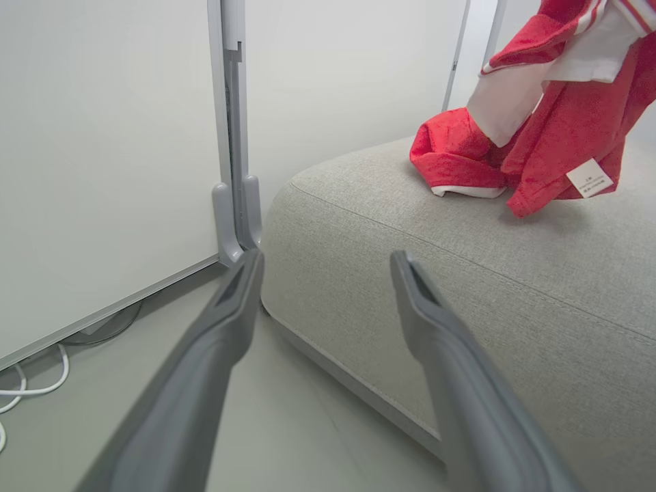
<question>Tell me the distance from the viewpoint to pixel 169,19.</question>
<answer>49.0 centimeters.</answer>
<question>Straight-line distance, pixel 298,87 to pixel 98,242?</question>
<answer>50.8 centimeters.</answer>
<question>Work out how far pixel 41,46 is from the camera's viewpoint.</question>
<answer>38.9 centimeters.</answer>
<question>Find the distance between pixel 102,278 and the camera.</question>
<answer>56.6 centimeters.</answer>
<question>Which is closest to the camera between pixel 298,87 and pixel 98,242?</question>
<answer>Pixel 98,242.</answer>
